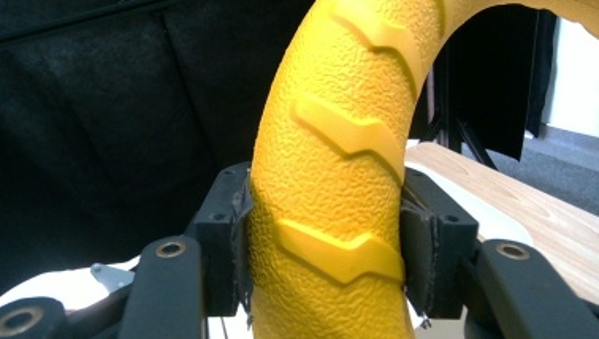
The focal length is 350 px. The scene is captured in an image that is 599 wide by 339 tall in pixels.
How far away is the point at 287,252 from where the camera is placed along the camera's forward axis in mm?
76

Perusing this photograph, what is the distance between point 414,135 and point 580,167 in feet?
2.213

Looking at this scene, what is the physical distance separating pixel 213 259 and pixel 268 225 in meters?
0.014

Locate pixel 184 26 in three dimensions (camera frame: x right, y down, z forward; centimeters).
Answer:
(-38.3, -47.8, 113.6)

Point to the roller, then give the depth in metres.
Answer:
(336, 195), 0.076 metres

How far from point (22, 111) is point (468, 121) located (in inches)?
63.41

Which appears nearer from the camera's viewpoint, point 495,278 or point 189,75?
point 495,278

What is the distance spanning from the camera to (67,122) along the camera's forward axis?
3.565ft

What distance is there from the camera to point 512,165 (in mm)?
1556

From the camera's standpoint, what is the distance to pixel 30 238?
121.3 cm

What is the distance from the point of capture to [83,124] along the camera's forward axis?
3.629 feet

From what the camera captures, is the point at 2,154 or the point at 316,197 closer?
the point at 316,197

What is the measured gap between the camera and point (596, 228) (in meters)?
0.440

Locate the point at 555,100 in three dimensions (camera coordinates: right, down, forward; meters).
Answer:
(1.165, -0.314, 1.586)

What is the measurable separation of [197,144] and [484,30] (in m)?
1.138

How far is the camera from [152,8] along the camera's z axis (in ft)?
3.417

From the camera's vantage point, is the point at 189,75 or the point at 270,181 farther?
the point at 189,75

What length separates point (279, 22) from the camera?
4.131ft
